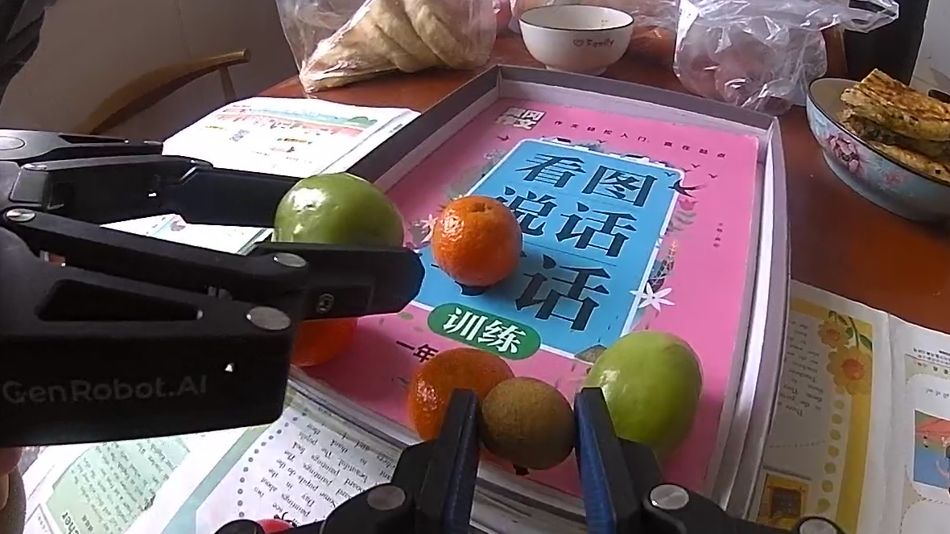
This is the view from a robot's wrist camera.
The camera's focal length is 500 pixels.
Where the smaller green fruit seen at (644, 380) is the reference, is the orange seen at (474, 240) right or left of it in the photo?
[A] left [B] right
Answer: [A]
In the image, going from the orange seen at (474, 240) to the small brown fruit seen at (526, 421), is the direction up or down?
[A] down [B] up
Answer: [A]
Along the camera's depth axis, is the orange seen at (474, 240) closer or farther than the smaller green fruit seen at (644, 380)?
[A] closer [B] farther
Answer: [B]
